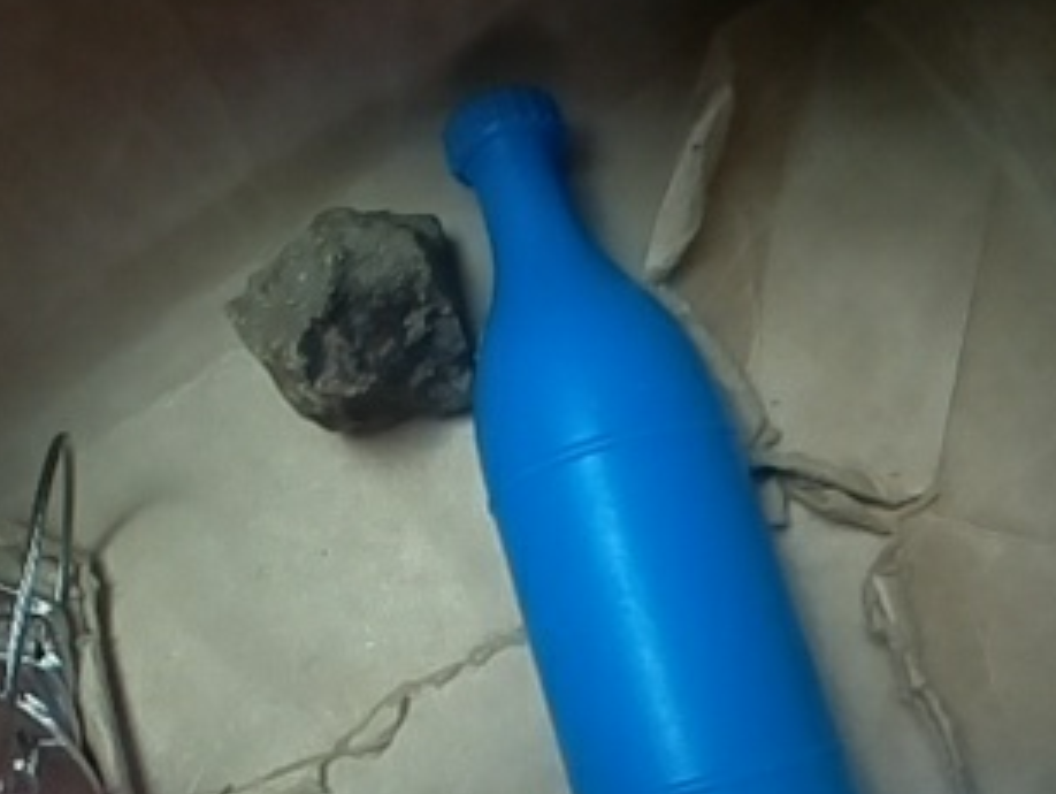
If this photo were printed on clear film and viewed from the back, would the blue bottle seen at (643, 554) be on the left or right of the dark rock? Left.
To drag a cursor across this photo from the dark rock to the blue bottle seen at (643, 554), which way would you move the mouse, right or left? Right.
